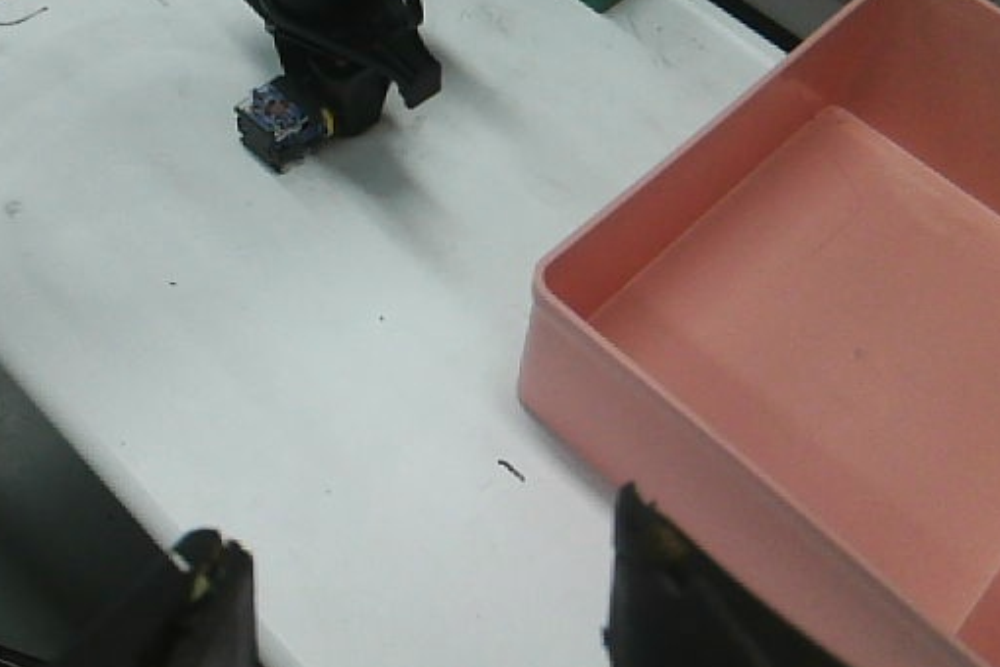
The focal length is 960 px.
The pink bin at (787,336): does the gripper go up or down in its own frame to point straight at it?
down

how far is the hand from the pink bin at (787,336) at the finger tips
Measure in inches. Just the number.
17.0

